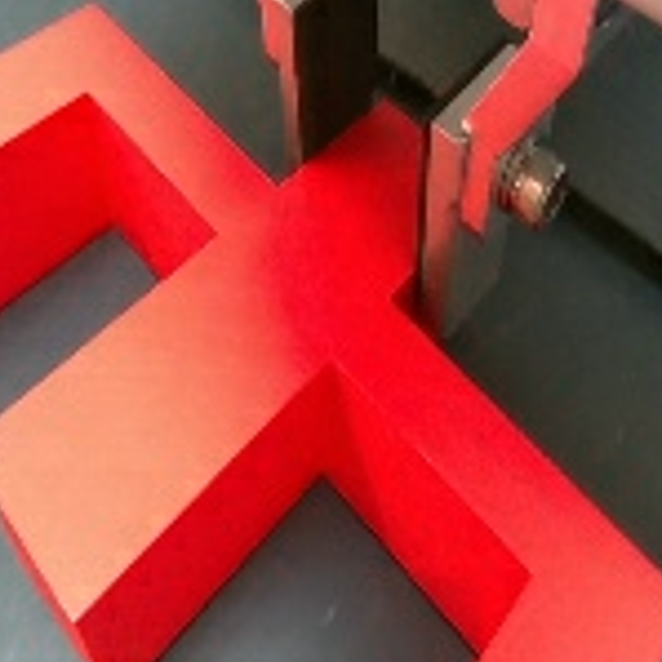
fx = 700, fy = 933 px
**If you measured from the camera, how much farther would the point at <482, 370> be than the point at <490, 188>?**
roughly 0.042 m

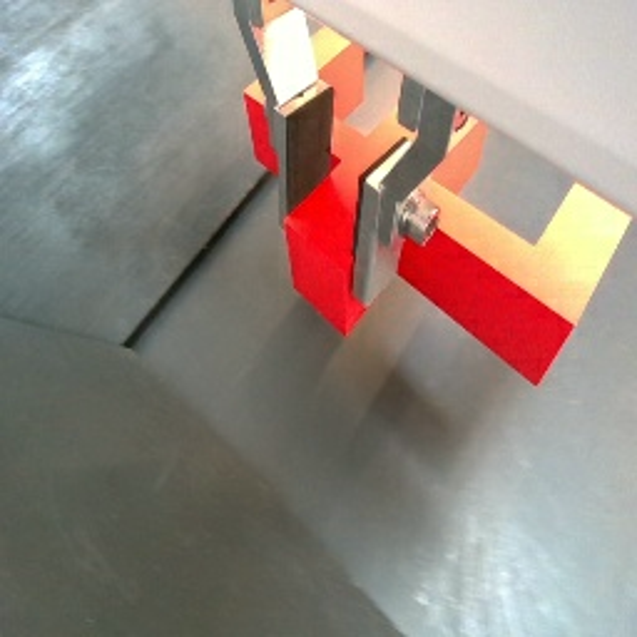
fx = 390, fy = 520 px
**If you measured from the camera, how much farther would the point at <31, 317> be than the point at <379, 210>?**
roughly 0.088 m

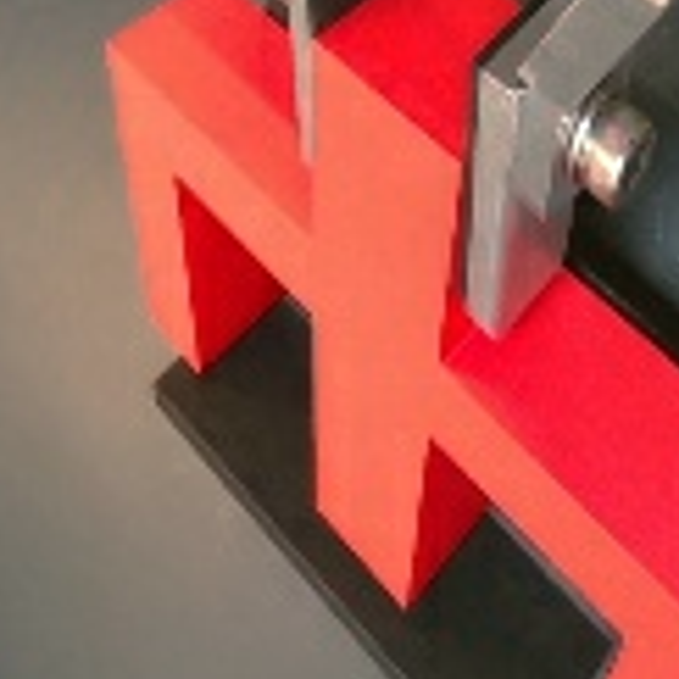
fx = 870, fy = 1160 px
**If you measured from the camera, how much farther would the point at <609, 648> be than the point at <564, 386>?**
roughly 0.061 m

